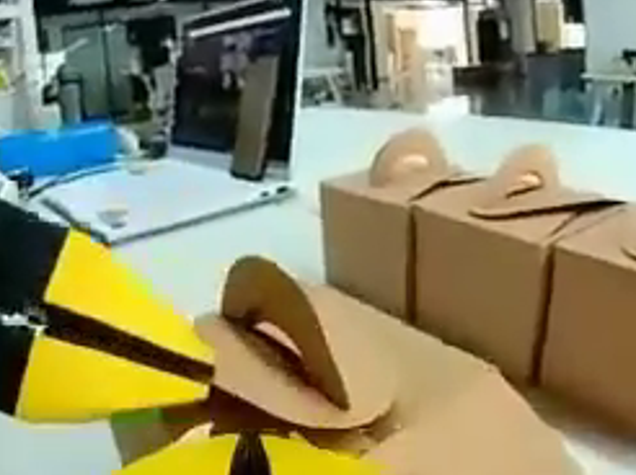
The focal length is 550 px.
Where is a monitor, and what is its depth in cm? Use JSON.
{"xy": [221, 40], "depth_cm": 81.5}
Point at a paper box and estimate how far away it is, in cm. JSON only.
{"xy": [365, 205], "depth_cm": 34.8}
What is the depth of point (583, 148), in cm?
78.5
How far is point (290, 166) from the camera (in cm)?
67.5
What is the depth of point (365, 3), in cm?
514.8
